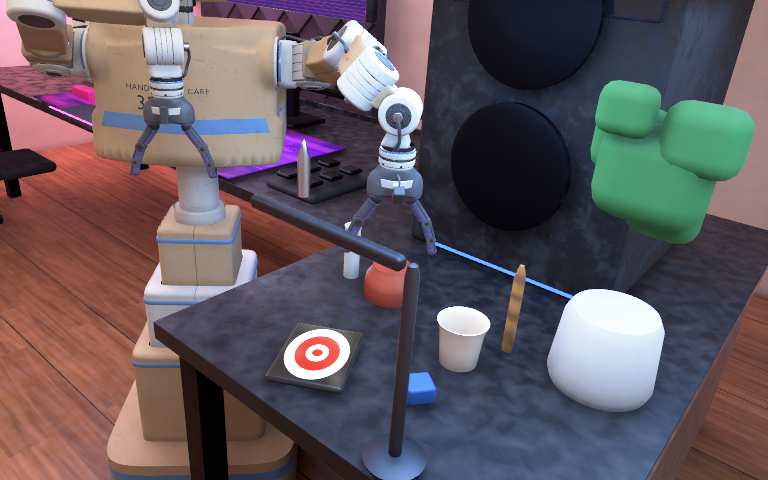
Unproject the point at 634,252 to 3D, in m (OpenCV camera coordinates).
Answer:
(0.565, 0.028, 1.342)

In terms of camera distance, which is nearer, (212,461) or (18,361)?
(212,461)

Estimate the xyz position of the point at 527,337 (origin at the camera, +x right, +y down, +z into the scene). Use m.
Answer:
(0.295, 0.200, 1.222)

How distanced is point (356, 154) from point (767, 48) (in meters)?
2.016

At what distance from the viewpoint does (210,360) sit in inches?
42.70

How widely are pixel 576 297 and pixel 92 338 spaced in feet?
6.501

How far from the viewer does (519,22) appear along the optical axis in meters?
1.200

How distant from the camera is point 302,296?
4.298ft

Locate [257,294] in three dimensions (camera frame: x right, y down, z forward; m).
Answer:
(-0.278, 0.120, 1.305)

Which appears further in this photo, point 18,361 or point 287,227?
point 287,227

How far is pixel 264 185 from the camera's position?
1921 millimetres

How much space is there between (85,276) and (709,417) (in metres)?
2.690

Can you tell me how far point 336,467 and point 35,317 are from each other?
2054 millimetres

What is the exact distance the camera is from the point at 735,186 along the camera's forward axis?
3001 mm

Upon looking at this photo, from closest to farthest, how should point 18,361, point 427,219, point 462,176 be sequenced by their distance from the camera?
point 427,219, point 462,176, point 18,361

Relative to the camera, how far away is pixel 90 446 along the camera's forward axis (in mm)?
1843

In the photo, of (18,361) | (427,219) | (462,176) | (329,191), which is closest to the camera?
(427,219)

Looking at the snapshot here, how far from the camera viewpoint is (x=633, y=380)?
39.48 inches

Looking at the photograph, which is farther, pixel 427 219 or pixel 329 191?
pixel 329 191

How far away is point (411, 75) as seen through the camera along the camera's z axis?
13.385ft

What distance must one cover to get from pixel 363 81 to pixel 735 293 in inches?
44.15

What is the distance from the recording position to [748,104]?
9.397 feet

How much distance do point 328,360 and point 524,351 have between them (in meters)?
0.390
